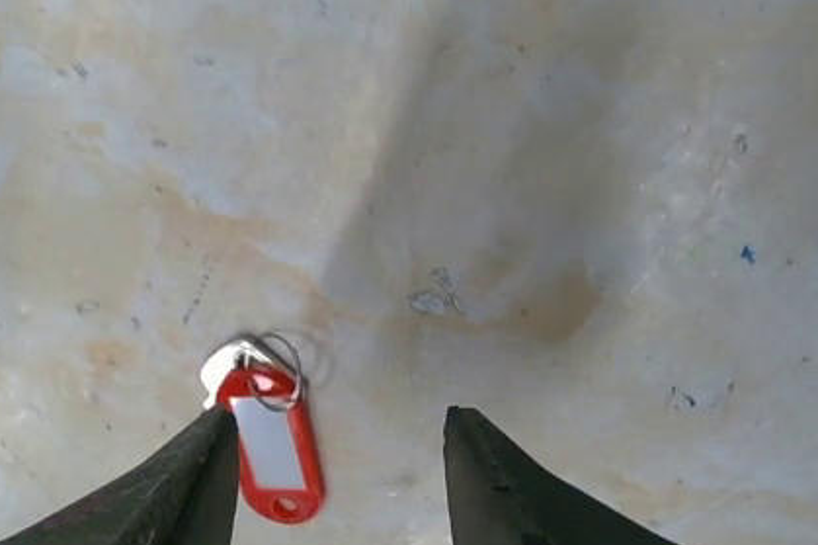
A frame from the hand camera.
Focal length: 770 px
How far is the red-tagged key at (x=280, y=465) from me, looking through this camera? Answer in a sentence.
The red-tagged key at (x=280, y=465) sits 196 millimetres from the camera.
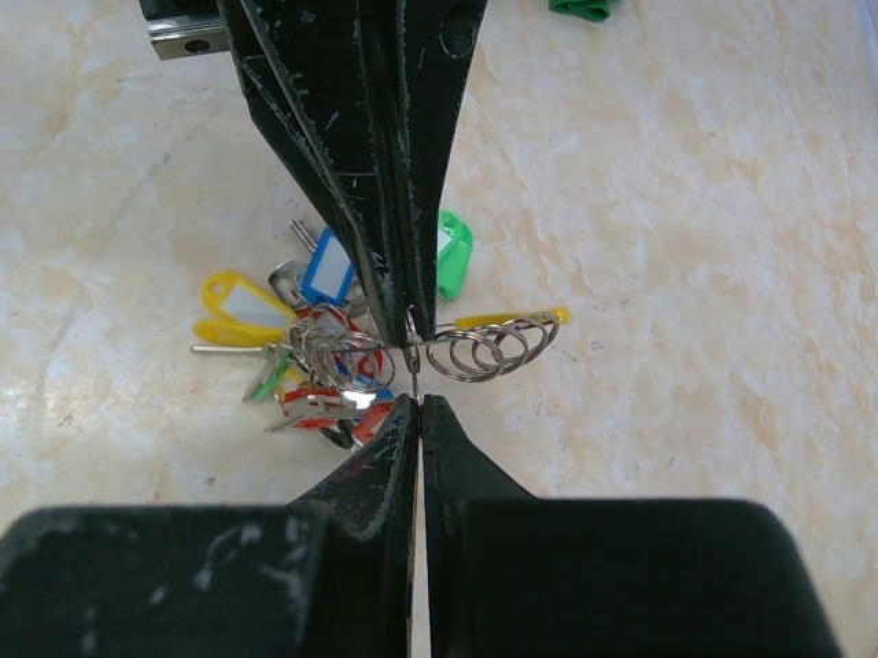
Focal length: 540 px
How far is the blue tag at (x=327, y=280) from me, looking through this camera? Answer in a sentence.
The blue tag at (x=327, y=280) sits 265 millimetres from the camera.
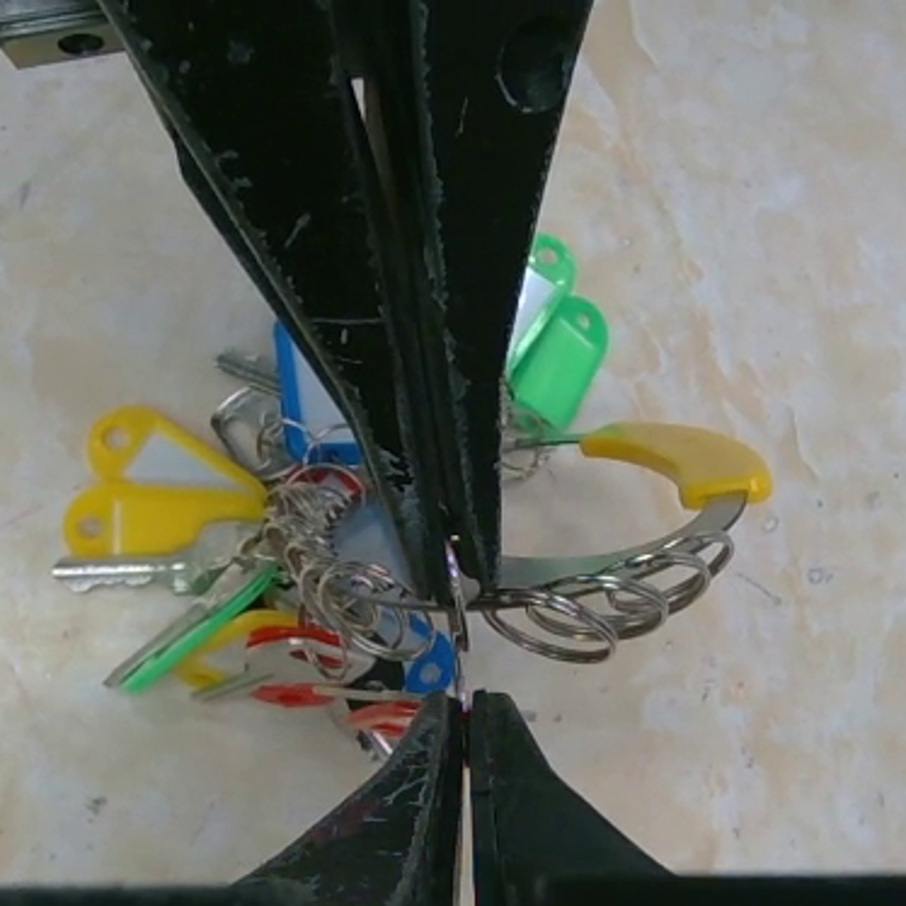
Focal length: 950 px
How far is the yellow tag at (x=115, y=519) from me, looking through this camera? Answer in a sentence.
The yellow tag at (x=115, y=519) sits 231 millimetres from the camera.
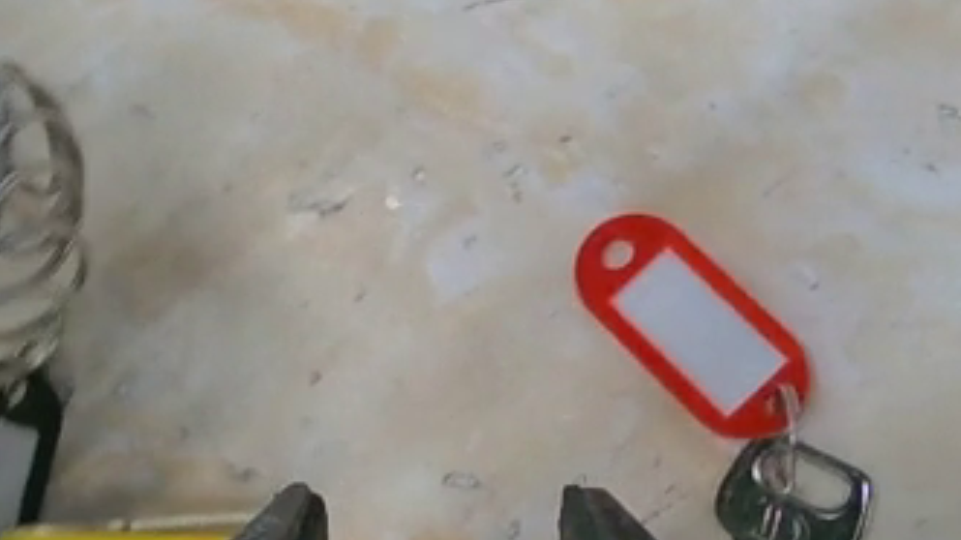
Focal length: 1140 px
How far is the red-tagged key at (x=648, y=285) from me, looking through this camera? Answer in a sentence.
The red-tagged key at (x=648, y=285) sits 205 millimetres from the camera.
